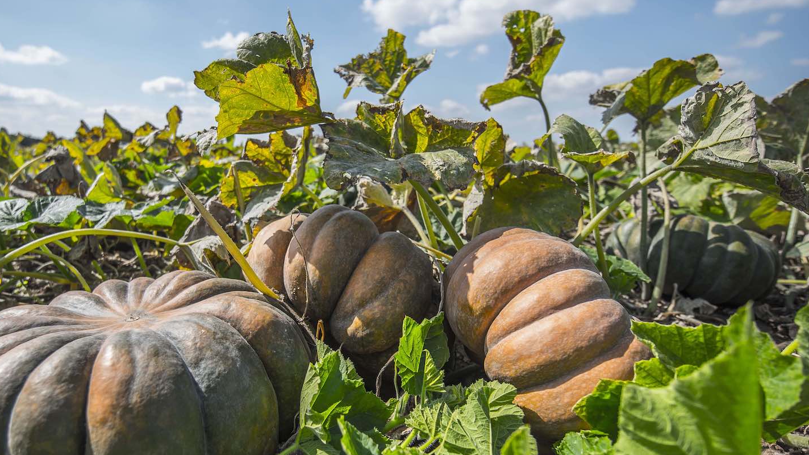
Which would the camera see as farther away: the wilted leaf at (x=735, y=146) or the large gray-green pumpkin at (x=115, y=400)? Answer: the wilted leaf
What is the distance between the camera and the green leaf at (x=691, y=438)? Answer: about 45.8 centimetres
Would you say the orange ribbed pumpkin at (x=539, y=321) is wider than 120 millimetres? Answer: yes
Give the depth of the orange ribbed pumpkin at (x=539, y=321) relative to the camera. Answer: about 73.4 centimetres
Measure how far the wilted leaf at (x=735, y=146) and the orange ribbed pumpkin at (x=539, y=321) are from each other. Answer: about 34.8 centimetres
